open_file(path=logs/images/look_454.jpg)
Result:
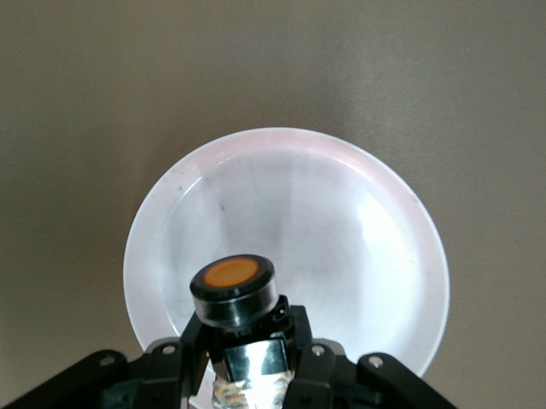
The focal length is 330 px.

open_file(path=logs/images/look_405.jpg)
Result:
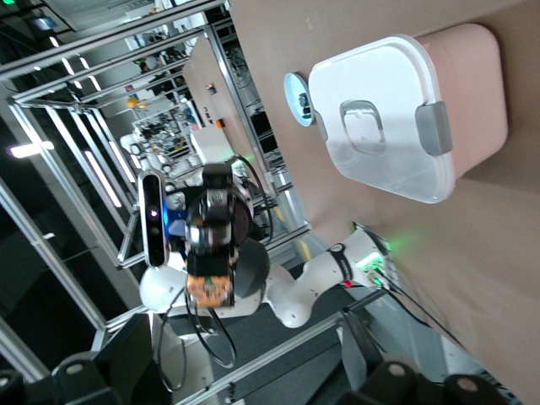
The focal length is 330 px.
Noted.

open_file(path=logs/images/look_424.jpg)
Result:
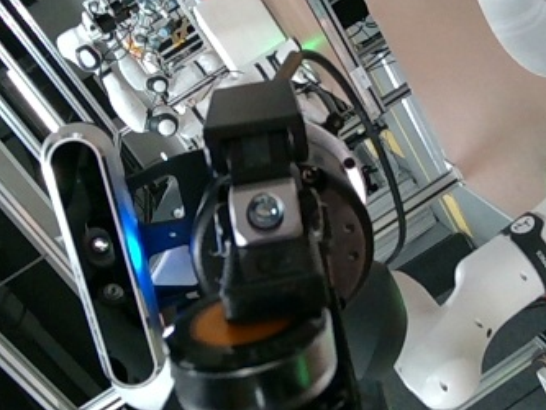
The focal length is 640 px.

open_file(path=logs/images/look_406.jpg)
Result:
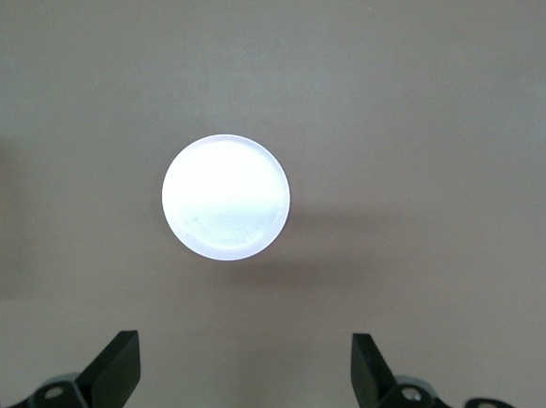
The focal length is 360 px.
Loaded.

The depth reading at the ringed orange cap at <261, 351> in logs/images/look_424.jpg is 12.5 cm.
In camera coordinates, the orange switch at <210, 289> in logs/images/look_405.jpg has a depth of 36.5 cm.
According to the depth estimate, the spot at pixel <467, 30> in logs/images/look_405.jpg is 42.4 cm from the camera.
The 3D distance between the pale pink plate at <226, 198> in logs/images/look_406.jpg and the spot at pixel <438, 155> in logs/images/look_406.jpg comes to 32.1 cm.
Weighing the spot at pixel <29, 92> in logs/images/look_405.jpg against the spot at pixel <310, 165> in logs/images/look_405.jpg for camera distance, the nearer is the spot at pixel <310, 165> in logs/images/look_405.jpg.
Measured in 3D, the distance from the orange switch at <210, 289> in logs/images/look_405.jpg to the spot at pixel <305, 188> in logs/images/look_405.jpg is 120.6 cm.
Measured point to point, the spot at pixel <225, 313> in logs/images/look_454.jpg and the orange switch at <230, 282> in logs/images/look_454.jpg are 1.2 cm apart.
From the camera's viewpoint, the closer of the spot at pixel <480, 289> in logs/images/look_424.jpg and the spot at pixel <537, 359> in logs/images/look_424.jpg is the spot at pixel <480, 289> in logs/images/look_424.jpg.
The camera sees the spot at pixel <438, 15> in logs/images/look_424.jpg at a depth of 107.8 cm.
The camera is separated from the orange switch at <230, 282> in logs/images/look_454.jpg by 12.6 cm.
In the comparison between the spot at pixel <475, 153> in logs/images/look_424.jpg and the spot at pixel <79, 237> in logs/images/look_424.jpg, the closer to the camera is the spot at pixel <79, 237> in logs/images/look_424.jpg.
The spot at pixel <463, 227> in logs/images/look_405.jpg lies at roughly 65.3 cm from the camera.
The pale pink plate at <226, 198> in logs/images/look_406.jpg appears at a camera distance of 53.9 cm.
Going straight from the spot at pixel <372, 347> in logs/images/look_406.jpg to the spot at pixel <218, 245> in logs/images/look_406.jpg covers 43.3 cm.
